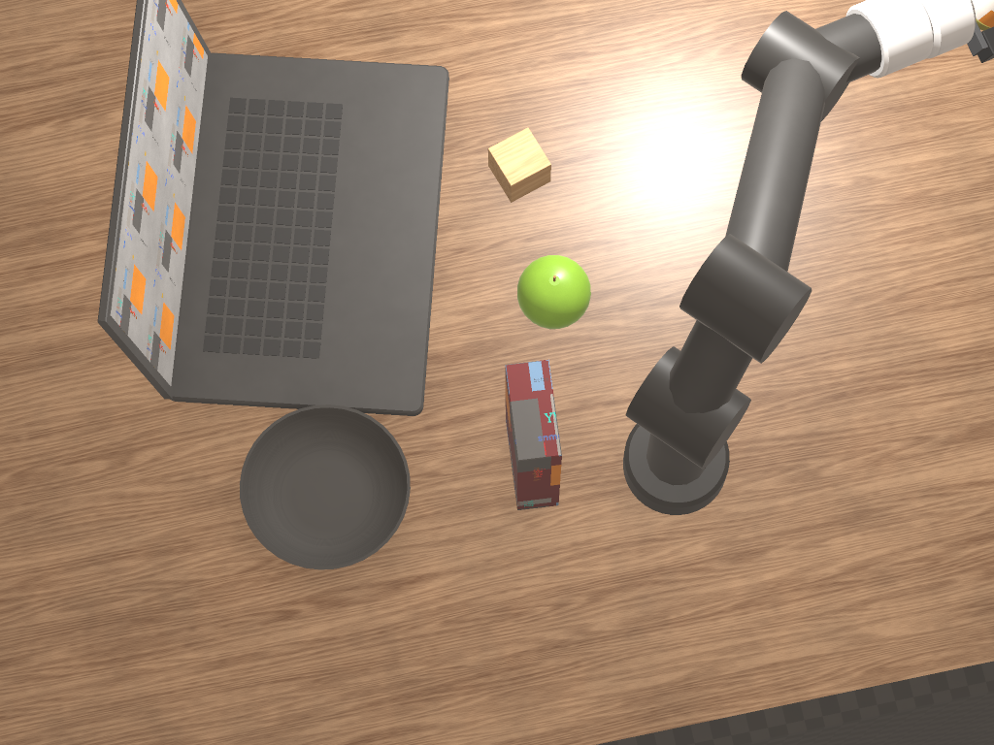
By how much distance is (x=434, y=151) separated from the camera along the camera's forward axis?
2399 mm

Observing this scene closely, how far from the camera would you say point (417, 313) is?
7.705ft

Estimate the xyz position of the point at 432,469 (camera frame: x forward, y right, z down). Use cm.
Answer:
(231.4, -6.1, 9.2)

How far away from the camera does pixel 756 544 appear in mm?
2290

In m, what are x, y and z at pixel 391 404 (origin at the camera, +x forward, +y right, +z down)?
(2.321, -0.099, 0.031)

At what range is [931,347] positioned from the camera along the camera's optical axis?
234.7 cm

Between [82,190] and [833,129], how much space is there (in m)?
0.74

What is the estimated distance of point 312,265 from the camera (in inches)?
93.07

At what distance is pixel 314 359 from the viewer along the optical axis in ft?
7.66

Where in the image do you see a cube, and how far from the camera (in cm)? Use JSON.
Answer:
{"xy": [519, 165], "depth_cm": 235.9}

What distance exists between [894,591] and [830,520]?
0.09 metres

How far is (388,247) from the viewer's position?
7.772 ft

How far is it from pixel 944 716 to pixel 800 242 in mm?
728

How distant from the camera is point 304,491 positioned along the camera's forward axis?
230.4cm

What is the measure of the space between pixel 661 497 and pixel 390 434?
0.847 ft

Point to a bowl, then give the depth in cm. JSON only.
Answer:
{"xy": [324, 487], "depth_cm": 230.5}
